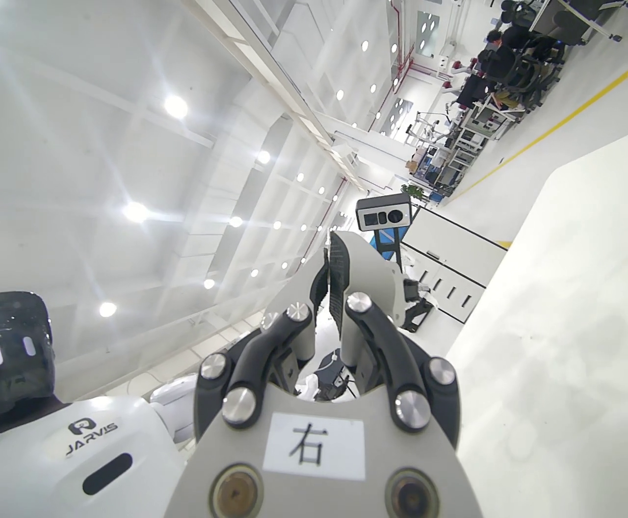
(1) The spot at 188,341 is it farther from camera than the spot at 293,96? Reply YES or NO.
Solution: YES
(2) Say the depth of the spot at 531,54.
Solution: 11.2 ft
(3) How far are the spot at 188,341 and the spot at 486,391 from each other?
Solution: 20.4 ft
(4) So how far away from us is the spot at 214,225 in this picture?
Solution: 14.5 ft
